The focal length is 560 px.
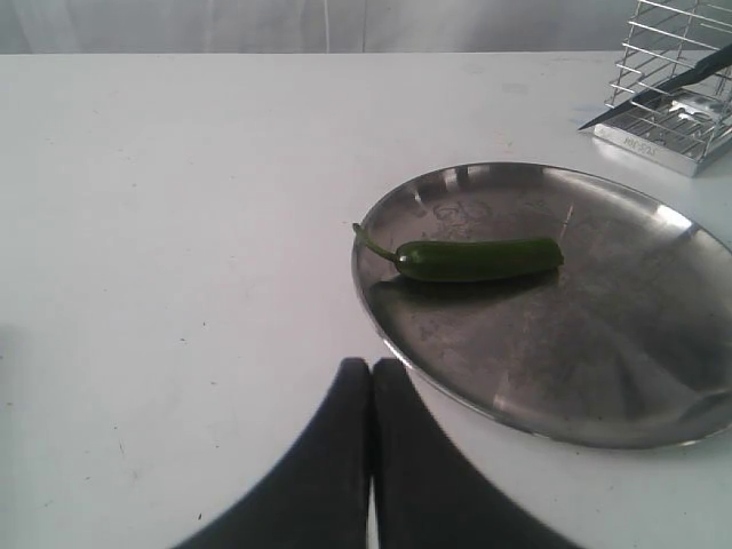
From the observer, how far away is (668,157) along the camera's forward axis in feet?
1.644

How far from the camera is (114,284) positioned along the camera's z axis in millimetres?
354

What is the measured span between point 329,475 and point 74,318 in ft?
1.001

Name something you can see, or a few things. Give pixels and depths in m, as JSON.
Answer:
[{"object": "chili", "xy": [475, 259], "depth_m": 0.357}, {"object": "holder", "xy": [675, 109], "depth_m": 0.581}]

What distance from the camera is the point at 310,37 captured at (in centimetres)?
70.6

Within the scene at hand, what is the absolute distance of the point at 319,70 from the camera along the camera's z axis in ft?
2.189

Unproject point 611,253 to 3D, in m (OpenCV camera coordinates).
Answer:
(0.172, 0.003, 0.395)

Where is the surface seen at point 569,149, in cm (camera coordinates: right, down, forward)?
(18.9, -9.2, 52.3)

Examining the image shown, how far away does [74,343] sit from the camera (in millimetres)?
317

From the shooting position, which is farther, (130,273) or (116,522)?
(130,273)

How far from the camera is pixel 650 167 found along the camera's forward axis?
19.75 inches

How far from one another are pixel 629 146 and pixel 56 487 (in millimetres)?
507

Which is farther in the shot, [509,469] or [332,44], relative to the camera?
[332,44]

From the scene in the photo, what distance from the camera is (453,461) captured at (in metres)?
0.078

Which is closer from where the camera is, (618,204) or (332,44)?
(618,204)

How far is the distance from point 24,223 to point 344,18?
454 millimetres

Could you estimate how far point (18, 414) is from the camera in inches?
11.06

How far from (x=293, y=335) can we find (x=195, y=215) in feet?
0.469
